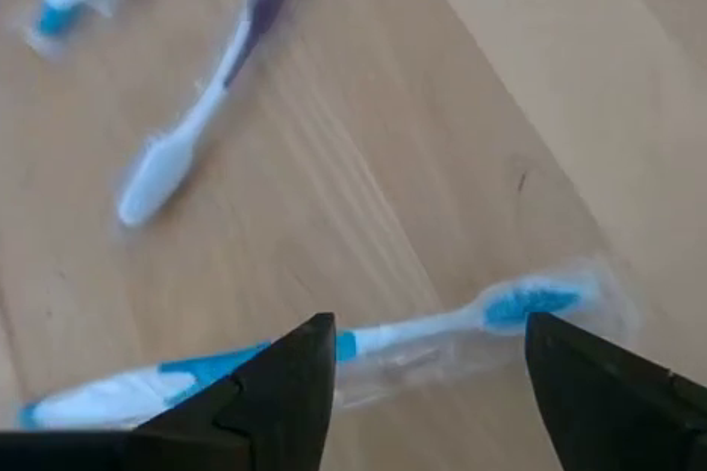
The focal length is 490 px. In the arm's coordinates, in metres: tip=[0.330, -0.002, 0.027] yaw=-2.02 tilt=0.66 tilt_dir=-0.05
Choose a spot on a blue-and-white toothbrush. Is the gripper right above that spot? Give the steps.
Blue-and-white toothbrush: at (415, 329)
Going straight down, the gripper lands at: (450, 337)
Gap right in the image ≈ -0.009 m
Gap up in the image ≈ 0.002 m
Image right, in the arm's axes = (cos(yaw), sin(yaw)) = (cos(-2.02), sin(-2.02)) = (-0.434, -0.901)
Image up, in the arm's axes = (-sin(yaw), cos(yaw)) = (0.901, -0.434)
Move = gap right × image right + gap up × image up = -0.009 × (-0.434, -0.901) + 0.002 × (0.901, -0.434) = (0.006, 0.007) m
New position = tip + move = (0.330, -0.002) + (0.006, 0.007) = (0.336, 0.005) m
Distance to move = √(0.006² + 0.007²) = 0.009 m
Lined up (within 0.02 m)? 0.009 < 0.02, so yes
